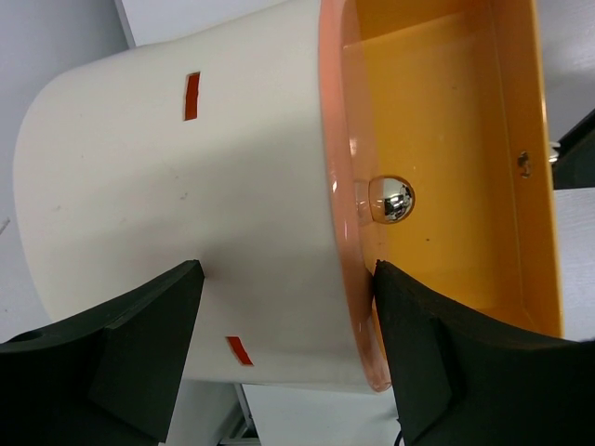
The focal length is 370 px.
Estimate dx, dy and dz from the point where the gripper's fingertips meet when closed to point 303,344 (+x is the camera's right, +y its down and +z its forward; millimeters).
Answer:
(8, 31, 0)

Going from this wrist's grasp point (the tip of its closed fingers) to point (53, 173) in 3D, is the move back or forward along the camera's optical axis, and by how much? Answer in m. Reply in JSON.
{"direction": "forward", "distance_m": 0.021}

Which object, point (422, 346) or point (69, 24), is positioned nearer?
point (422, 346)

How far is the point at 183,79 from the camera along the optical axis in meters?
0.153

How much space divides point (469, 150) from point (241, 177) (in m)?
0.181

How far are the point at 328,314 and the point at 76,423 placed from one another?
0.288 feet

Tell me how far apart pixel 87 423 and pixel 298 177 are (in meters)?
0.091

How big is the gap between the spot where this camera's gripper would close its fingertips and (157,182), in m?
0.064

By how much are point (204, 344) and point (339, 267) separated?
80 millimetres

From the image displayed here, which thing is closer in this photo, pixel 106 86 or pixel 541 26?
pixel 106 86

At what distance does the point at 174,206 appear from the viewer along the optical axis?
0.489 ft

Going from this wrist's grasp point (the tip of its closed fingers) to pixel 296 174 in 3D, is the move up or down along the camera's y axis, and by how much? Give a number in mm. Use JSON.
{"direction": "up", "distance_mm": 36}

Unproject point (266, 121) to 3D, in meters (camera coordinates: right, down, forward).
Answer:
(-0.013, -0.038, 0.134)

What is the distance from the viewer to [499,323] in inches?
3.24

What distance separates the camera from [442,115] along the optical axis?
0.253 m

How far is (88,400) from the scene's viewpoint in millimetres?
73

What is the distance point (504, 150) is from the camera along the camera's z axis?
0.238 meters

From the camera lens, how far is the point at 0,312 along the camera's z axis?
0.324 metres

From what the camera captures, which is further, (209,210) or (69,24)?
(69,24)

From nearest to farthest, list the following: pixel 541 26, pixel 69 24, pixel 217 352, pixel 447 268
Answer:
pixel 217 352 < pixel 447 268 < pixel 541 26 < pixel 69 24

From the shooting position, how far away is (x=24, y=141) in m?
0.179

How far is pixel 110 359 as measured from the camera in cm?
8.0

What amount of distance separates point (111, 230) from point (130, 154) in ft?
0.116

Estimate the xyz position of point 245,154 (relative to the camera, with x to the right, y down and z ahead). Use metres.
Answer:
(-0.021, -0.026, 0.137)

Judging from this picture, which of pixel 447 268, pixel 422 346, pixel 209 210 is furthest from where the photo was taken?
pixel 447 268

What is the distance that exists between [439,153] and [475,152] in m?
0.023

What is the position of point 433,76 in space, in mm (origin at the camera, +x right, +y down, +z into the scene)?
(92, -102, 251)
